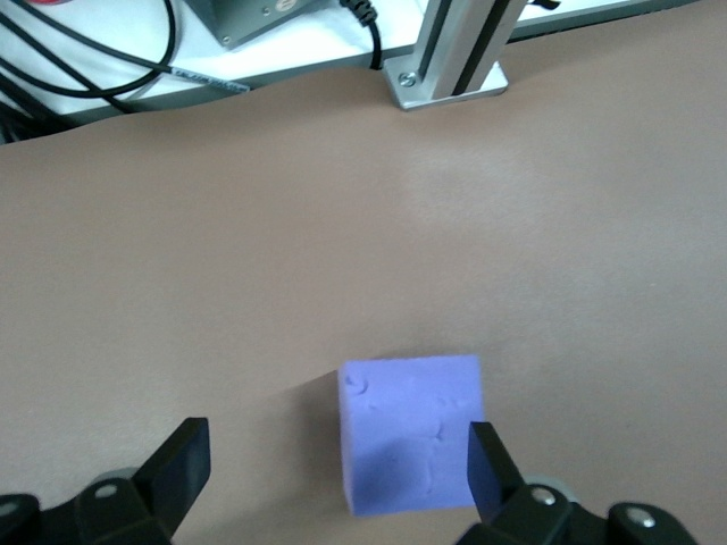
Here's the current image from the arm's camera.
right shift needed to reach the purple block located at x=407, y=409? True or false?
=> true
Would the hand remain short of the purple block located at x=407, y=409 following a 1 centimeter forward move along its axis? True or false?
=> true
